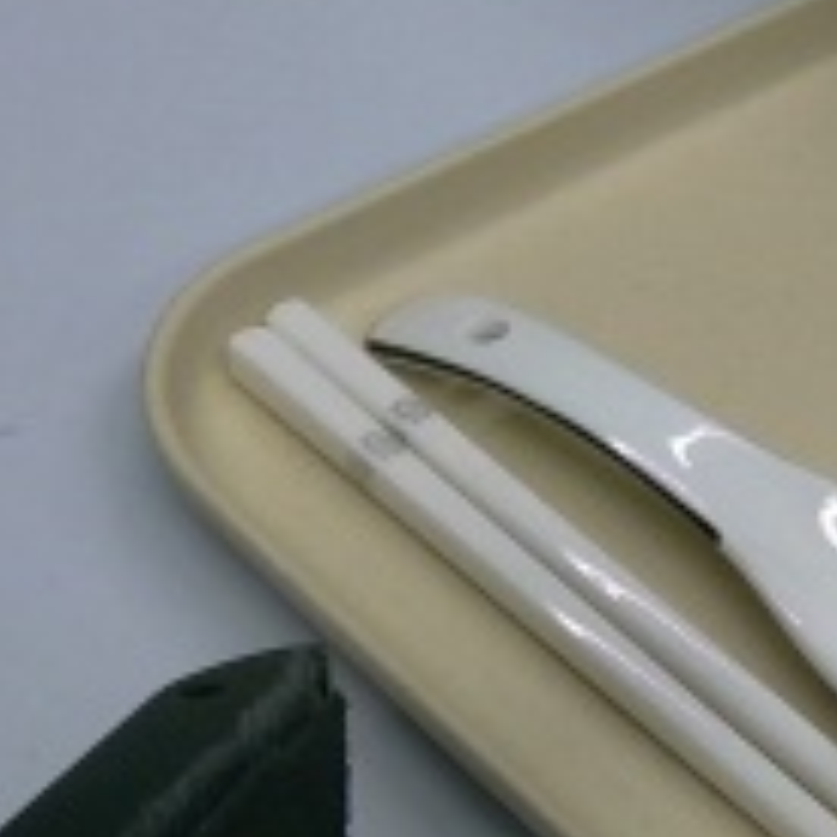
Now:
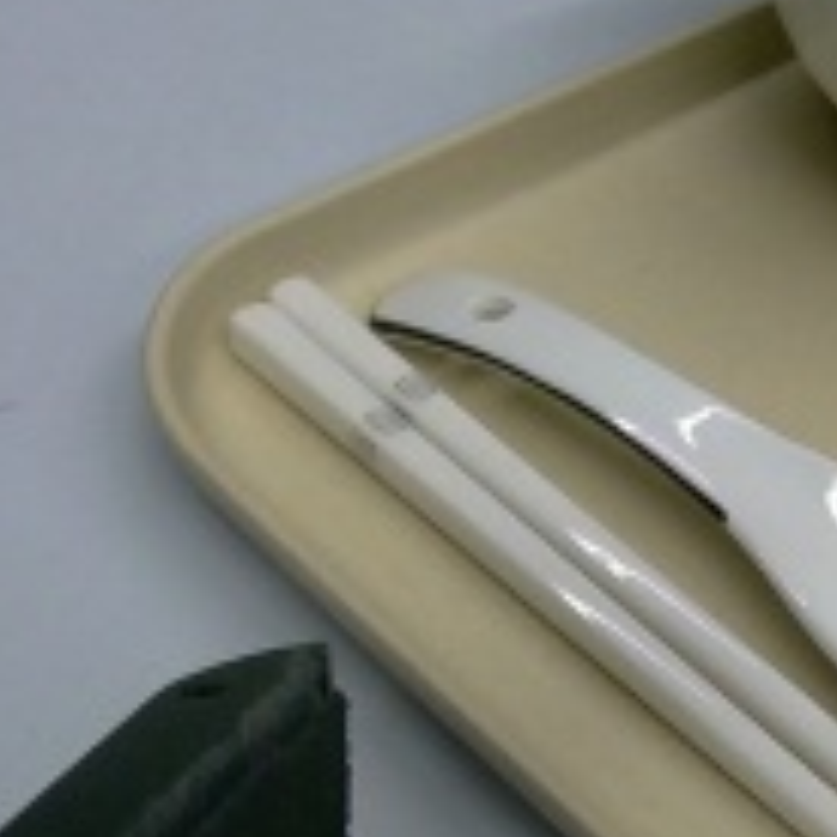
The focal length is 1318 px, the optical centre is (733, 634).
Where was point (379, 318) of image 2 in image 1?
[376, 341]
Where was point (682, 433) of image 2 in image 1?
[675, 453]
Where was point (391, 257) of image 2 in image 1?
[388, 279]
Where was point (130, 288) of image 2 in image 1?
[129, 311]
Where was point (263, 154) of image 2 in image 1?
[261, 177]
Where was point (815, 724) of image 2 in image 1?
[807, 742]
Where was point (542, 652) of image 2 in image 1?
[536, 671]
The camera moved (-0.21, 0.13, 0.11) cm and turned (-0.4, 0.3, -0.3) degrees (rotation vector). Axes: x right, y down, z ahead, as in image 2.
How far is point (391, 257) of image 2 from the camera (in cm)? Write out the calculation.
In image 1: (388, 279)
Lens distortion: small
With the camera's turn undone = (388, 279) rotated by (0.4, -0.3, 0.3) degrees = (382, 267)
Disparity in y = 267 − 257 = 10 px
Pixels from centre = 267 − 634 = -367 px
Depth = (focal length × move down − pixels from centre × move ahead) ÷ disparity = (1318 × 0.13 − (-367) × 0.11) ÷ 10 = (171.34 − (-40.37)) ÷ 10 = 211.71 ÷ 10 = 21.2 cm
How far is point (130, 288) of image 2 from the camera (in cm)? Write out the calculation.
In image 1: (129, 311)
Lens distortion: small
With the camera's turn undone = (129, 311) rotated by (0.4, -0.3, 0.3) degrees = (121, 297)
Disparity in x = 121 − 130 = -9 px, too small to triangulate
Depth by eye ≈ 20.7 cm
